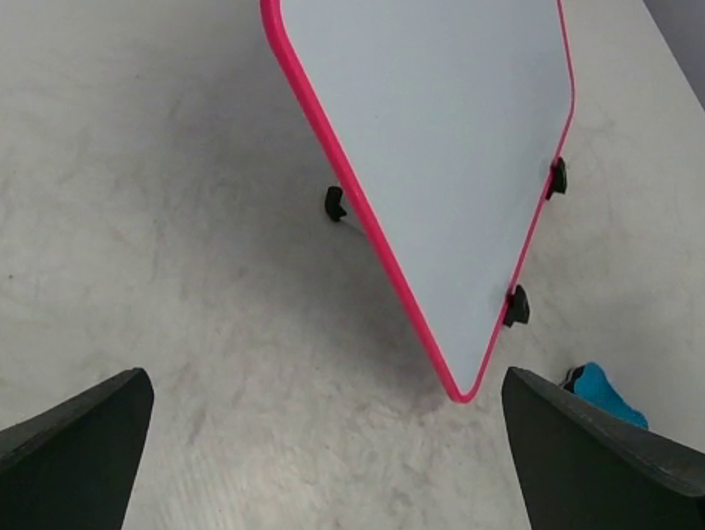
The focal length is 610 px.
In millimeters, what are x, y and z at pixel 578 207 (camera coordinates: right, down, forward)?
(207, -52, 569)

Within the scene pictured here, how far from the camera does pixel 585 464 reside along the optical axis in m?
0.10

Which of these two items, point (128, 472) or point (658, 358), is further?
point (658, 358)

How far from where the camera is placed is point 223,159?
41.2cm

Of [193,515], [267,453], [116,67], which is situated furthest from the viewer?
[116,67]

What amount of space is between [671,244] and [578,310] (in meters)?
0.18

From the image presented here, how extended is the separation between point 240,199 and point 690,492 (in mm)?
358

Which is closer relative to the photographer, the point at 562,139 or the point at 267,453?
the point at 267,453

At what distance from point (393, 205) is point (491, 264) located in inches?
5.41

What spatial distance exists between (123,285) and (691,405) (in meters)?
0.48

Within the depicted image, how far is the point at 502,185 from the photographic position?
0.42 m

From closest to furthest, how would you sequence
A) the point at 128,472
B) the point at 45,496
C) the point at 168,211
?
the point at 45,496 < the point at 128,472 < the point at 168,211

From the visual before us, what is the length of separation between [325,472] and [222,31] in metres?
0.33

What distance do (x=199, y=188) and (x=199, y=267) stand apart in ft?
0.18

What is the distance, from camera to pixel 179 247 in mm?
370

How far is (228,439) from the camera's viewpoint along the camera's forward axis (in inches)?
13.10

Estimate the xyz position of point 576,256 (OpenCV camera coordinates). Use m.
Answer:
(0.196, -0.007, 0.538)

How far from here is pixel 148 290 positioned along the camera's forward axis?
34.9 centimetres

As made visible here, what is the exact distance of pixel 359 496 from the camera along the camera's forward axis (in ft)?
1.16

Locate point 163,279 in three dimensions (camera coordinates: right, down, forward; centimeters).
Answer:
(-11.2, 0.9, 35.6)

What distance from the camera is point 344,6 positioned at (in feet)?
0.84

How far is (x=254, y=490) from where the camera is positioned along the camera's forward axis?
327mm

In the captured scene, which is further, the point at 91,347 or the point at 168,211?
the point at 168,211
